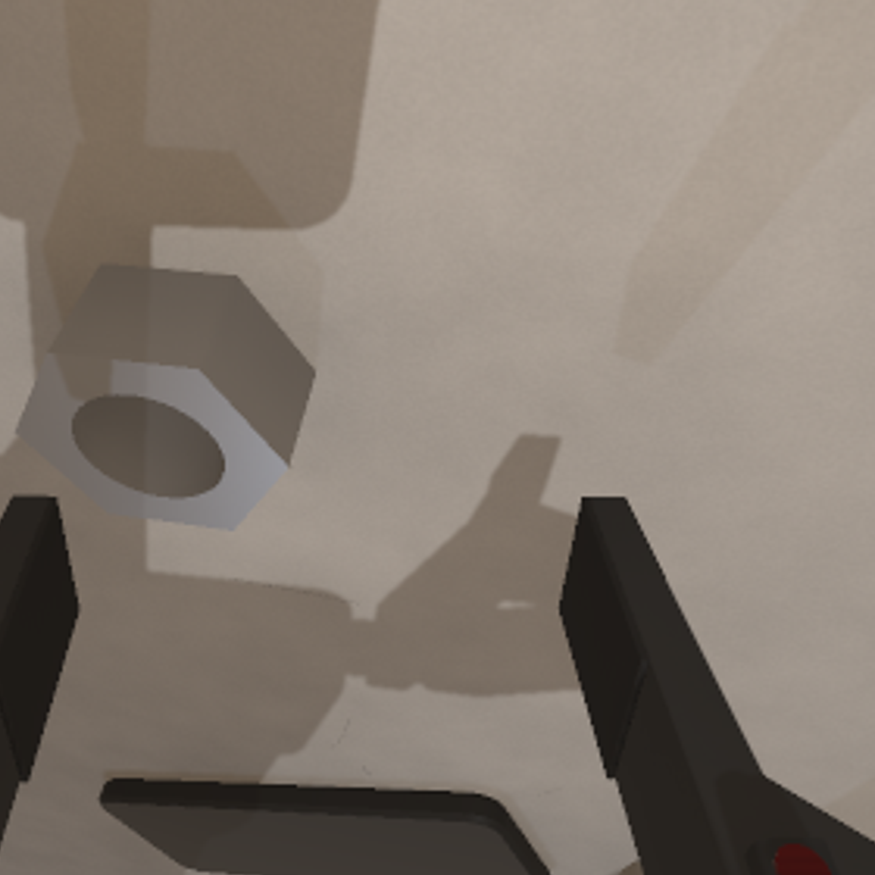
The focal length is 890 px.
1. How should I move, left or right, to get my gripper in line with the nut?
left
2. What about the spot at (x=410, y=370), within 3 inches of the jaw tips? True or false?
true
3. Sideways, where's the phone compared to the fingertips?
0.1 inches right
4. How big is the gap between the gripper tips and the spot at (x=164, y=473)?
around 1.4 inches
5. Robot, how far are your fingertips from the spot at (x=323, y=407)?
around 1.3 inches
